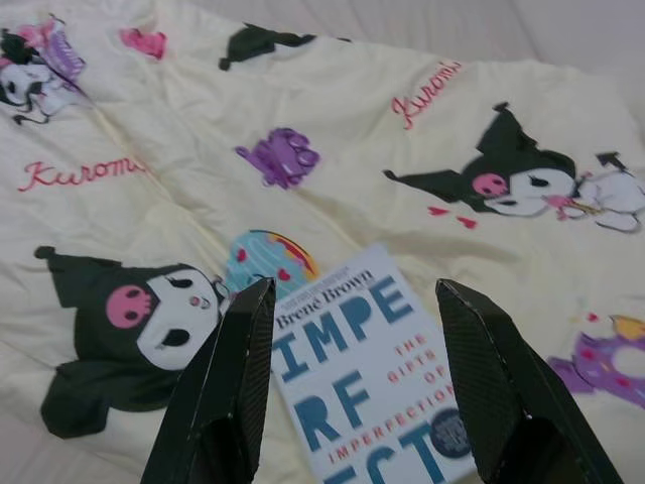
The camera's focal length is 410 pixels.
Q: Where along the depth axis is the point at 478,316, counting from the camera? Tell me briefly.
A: The point at 478,316 sits about 87 millimeters away.
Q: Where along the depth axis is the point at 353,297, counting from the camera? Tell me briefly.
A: The point at 353,297 sits about 377 millimeters away.
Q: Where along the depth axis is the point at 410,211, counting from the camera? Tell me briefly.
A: The point at 410,211 sits about 450 millimeters away.
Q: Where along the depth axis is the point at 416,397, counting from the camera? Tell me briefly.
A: The point at 416,397 sits about 318 millimeters away.
